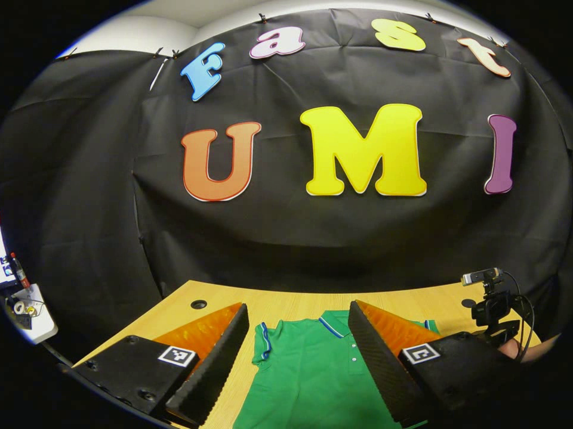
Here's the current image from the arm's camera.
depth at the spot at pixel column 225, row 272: 0.607 m
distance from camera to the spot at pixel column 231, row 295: 0.517 m
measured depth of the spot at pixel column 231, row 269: 0.598 m
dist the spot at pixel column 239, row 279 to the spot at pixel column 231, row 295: 0.090 m
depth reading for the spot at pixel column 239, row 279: 0.602 m
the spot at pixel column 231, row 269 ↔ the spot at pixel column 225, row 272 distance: 0.032 m
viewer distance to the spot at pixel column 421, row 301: 0.410 m
